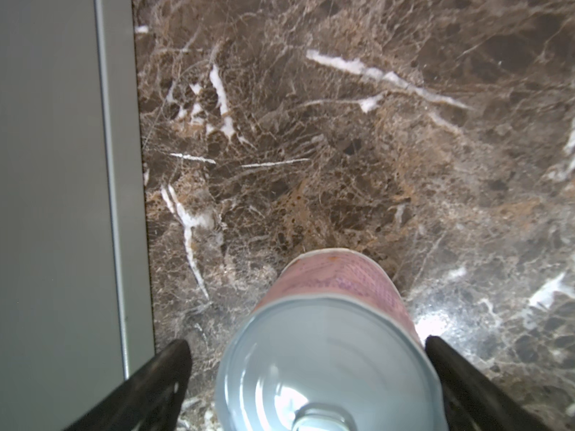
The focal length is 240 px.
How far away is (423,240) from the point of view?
0.394 ft

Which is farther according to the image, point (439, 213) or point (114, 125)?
point (114, 125)

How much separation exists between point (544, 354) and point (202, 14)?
0.814ft

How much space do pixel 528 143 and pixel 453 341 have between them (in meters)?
0.10

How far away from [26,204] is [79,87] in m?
0.06

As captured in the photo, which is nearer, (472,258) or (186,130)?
(472,258)

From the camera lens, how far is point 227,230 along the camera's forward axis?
0.488ft

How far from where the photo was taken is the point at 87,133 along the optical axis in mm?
132

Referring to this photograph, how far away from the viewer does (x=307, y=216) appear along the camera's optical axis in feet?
0.44

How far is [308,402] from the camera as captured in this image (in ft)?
0.25

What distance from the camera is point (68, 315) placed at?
12.4 cm

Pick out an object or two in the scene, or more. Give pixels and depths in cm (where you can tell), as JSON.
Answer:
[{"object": "pink can", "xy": [331, 328]}, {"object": "tabletop", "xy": [372, 168], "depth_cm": 12.4}]

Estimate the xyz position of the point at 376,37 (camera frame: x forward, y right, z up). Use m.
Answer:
(0.118, 0.045, 0.084)

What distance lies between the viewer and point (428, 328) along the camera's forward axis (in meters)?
0.12

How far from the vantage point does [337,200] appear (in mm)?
130

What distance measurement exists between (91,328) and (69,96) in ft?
0.36

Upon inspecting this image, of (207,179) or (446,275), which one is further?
(207,179)

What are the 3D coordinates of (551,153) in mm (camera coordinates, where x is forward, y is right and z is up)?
(102, 124, 27)
